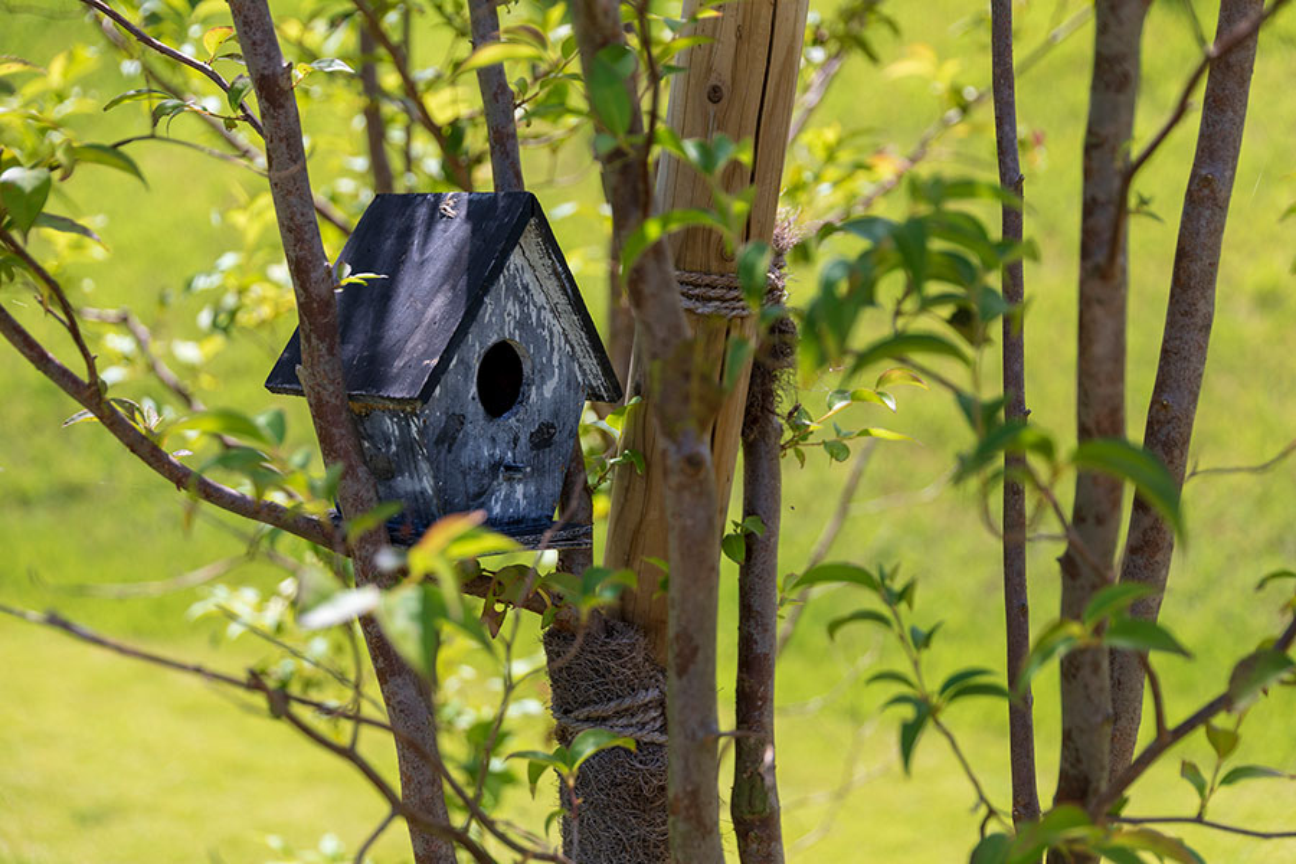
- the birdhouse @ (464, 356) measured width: 7.3 inches.
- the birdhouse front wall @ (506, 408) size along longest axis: 6.2 inches.
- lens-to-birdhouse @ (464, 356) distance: 39.8 inches.
